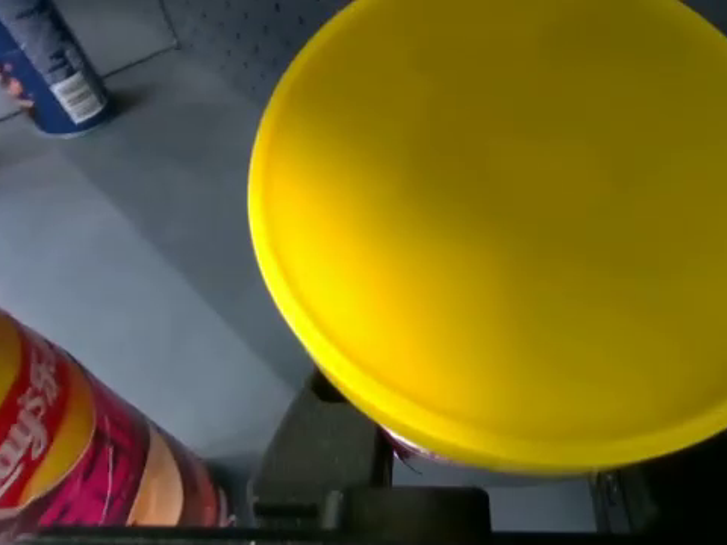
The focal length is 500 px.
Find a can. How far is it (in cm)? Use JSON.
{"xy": [14, 31], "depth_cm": 33.6}
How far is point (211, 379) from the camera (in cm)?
28.8
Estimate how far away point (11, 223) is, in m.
0.351
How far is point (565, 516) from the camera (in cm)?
25.5
